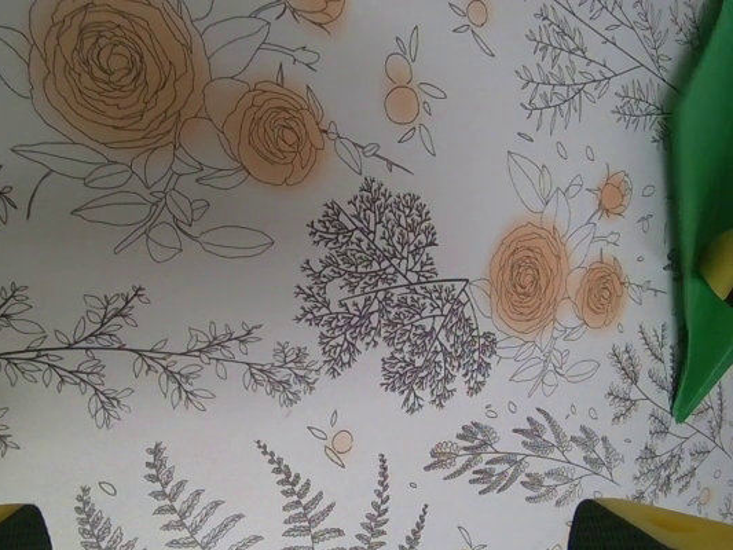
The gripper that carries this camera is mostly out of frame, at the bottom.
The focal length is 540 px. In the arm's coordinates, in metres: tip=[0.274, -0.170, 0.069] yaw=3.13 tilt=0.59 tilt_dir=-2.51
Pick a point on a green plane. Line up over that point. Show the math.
Green plane: pixel (704, 179)
Spot straight below the gripper: (205, 440)
Gap right in the picture ≈ 0.202 m
Gap up in the picture ≈ 0.077 m
Picture right, in the arm's axes = (cos(yaw), sin(yaw)) = (cos(3.13), sin(3.13)) = (-1.000, 0.012)
Picture up, in the arm's axes = (-sin(yaw), cos(yaw)) = (-0.012, -1.000)
Move = gap right * picture right + gap up * picture up = 0.202 * (-1.000, 0.012) + 0.077 * (-0.012, -1.000) = (-0.203, -0.075) m
Goal = tip + move = (0.274, -0.170) + (-0.203, -0.075) = (0.071, -0.245) m
Distance to move = sqrt((-0.203)^2 + (-0.075)^2) = 0.216 m
Lined up already (within 0.02 m)? 0.216 >= 0.02, so no
